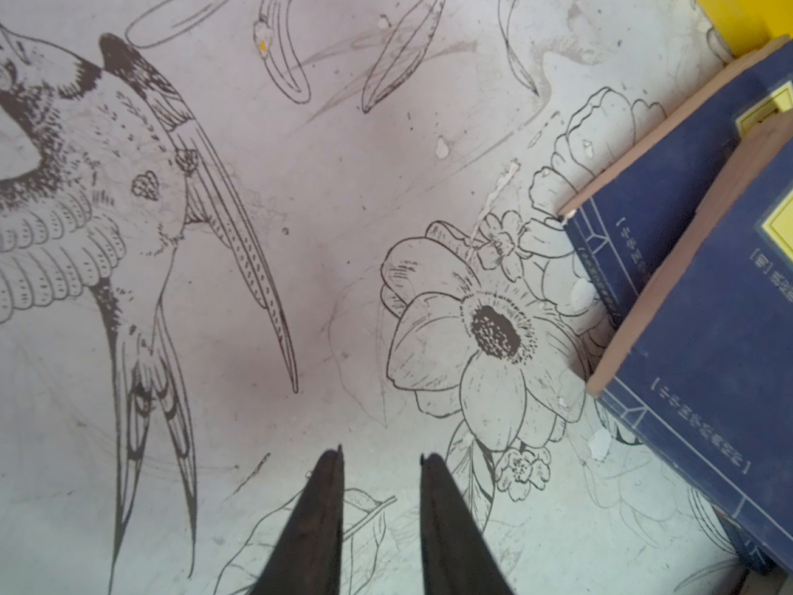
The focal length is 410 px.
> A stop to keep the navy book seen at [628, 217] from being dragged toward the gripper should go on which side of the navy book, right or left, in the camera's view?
left
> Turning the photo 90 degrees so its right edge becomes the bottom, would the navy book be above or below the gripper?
below
